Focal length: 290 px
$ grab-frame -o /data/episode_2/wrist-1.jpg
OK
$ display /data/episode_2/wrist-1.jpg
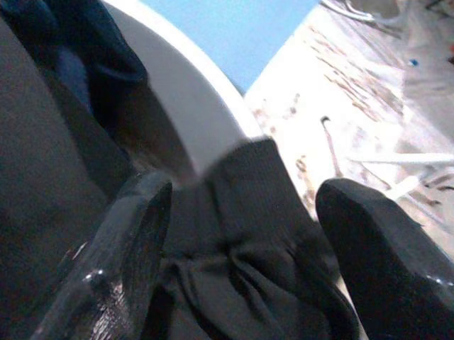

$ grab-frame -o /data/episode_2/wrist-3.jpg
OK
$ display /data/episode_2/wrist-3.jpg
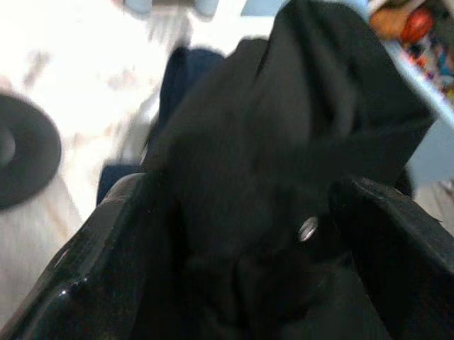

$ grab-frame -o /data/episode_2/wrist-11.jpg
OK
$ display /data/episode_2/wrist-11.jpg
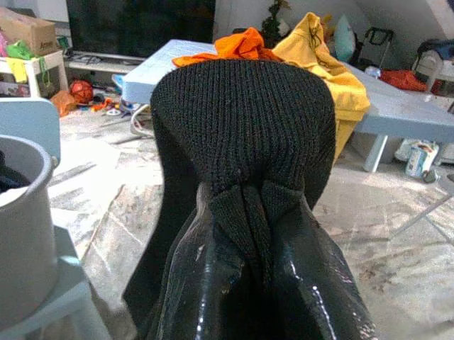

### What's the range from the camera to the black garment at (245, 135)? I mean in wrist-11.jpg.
Maybe 72 mm.

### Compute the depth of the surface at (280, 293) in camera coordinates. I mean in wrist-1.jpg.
I'd say 110 mm.

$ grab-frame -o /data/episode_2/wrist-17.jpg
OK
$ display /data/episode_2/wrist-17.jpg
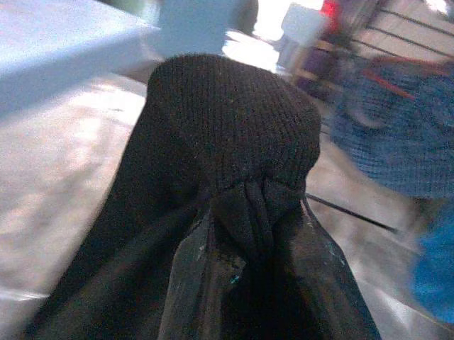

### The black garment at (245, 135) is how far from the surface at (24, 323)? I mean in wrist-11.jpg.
~690 mm

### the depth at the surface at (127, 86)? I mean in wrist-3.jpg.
807 mm.

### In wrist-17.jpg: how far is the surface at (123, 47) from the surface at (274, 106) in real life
Roughly 327 mm.

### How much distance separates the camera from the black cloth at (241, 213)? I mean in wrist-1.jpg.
I'd estimate 126 mm.

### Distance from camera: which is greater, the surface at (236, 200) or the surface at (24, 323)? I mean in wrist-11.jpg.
The surface at (24, 323) sits farther back.

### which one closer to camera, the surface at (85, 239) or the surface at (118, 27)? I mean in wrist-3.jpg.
The surface at (85, 239), by the look of it.

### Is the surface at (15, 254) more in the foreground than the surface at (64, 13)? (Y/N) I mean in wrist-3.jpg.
Y

